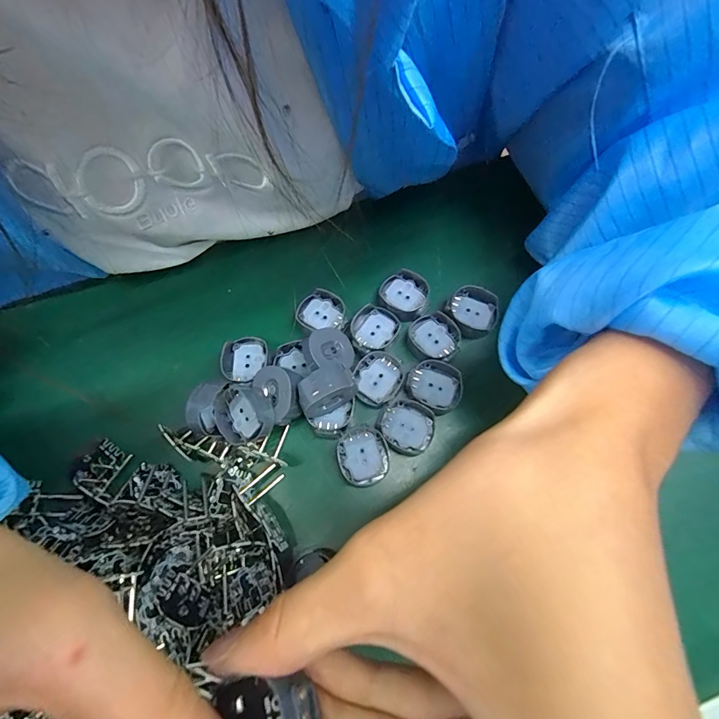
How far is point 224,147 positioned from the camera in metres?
0.16

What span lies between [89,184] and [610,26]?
0.21 meters

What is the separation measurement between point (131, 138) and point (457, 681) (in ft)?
0.70

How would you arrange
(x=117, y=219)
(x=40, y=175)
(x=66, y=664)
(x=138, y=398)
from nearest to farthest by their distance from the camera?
(x=66, y=664)
(x=40, y=175)
(x=117, y=219)
(x=138, y=398)

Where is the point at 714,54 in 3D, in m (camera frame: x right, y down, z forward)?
(0.116, -0.099, 0.129)

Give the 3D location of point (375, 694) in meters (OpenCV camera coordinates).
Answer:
(0.004, 0.082, 0.097)

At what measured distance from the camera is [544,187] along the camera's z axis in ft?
0.66

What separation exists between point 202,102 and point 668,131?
164mm

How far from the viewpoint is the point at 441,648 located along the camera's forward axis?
74 mm

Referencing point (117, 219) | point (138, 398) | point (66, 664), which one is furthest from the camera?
point (138, 398)

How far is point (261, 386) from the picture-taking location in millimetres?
199

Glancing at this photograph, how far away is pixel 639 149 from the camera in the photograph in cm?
14.7

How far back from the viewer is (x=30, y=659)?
0.249 ft

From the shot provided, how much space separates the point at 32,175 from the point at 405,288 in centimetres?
17.7

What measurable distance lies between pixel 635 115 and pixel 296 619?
0.20m

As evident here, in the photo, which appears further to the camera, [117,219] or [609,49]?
[117,219]

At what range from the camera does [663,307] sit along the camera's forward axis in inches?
4.05

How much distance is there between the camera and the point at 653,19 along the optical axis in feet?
0.42

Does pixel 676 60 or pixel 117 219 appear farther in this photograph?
pixel 117 219

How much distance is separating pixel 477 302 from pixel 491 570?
0.17 metres

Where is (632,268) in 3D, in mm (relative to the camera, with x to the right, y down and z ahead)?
(72, -24, 105)

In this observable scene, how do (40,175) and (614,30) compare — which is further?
(40,175)

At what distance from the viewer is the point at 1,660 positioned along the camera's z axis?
0.239ft
